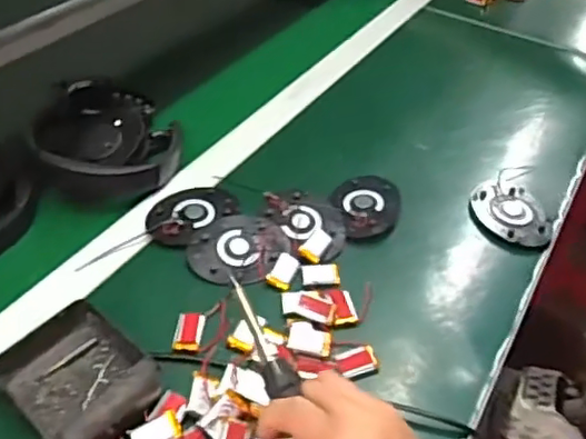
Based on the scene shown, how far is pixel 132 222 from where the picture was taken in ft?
1.905

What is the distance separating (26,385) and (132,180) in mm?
212

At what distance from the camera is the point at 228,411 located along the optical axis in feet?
1.482

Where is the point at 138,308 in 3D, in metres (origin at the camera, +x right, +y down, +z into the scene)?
(-0.119, 0.067, 0.508)

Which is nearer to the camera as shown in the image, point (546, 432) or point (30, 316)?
point (30, 316)

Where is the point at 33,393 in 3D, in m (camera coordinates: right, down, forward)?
(-0.177, 0.117, 0.456)

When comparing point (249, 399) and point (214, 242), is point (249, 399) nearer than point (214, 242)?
Yes

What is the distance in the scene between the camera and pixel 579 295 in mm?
1450

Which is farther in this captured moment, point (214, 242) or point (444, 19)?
point (444, 19)

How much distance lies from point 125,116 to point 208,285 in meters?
0.202

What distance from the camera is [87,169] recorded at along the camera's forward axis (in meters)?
0.585

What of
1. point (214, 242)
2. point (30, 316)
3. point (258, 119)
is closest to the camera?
point (30, 316)

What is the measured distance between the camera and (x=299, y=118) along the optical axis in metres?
0.713

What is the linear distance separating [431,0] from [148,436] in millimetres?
770

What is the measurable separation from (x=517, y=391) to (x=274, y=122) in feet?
1.144

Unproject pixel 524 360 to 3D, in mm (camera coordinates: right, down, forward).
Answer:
(392, 235, 1142)

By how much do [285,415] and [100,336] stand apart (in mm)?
177

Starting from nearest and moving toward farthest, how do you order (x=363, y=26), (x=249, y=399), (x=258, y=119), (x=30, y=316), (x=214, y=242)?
(x=249, y=399)
(x=30, y=316)
(x=214, y=242)
(x=258, y=119)
(x=363, y=26)

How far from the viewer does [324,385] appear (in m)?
0.413

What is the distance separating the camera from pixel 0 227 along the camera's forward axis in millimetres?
559

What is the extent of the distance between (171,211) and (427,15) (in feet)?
1.821

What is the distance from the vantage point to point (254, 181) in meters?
0.638

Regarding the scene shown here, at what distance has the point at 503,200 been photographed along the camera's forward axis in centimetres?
63.9
